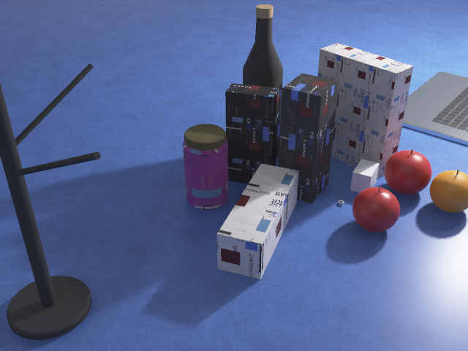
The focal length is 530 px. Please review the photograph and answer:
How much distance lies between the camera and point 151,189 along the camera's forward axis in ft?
3.28

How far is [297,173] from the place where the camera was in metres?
0.92

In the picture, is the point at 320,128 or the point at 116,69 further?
the point at 116,69

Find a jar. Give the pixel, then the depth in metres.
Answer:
(206, 166), 0.888 metres

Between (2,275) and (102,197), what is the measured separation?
0.23 metres

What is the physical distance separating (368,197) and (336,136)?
237 mm

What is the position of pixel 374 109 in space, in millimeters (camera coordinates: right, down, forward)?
(255, -120, 973)

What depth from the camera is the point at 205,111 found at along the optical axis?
127.7 cm

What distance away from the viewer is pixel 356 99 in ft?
3.27

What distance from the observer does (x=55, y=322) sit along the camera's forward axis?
71.0 cm

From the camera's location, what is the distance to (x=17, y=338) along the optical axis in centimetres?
70.5

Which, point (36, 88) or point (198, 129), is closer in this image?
point (198, 129)

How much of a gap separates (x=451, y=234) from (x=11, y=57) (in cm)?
132.1

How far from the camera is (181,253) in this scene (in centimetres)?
84.7

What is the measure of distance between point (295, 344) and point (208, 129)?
384 mm

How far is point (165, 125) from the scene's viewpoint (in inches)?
47.91

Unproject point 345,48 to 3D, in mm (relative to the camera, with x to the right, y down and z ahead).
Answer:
(212, -241, 1016)

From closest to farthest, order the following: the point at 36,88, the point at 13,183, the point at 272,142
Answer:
the point at 13,183, the point at 272,142, the point at 36,88
